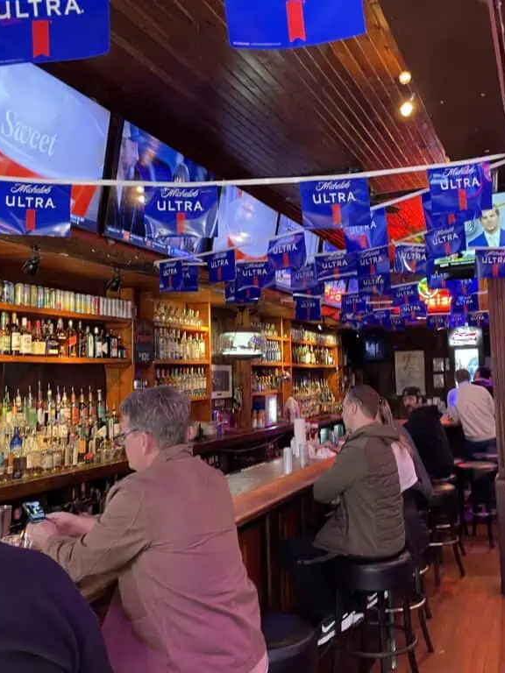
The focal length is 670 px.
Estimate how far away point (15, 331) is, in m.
4.934
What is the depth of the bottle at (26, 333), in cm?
507.0
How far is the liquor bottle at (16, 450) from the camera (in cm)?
416.5
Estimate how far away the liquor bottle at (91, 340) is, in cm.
581.5
